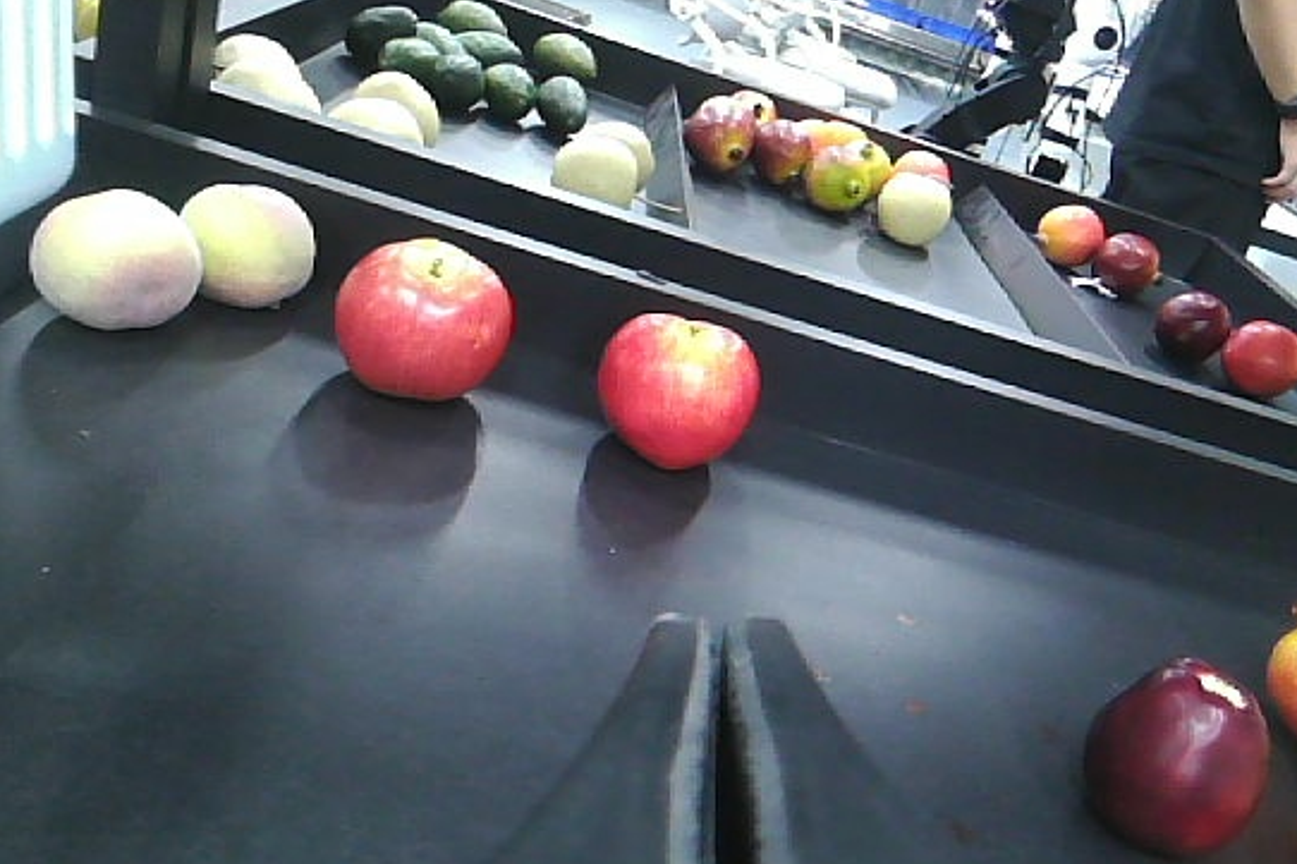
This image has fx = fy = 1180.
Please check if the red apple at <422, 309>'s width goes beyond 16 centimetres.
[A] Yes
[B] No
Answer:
B
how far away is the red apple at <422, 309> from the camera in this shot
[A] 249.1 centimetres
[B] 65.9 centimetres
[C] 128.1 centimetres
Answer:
B
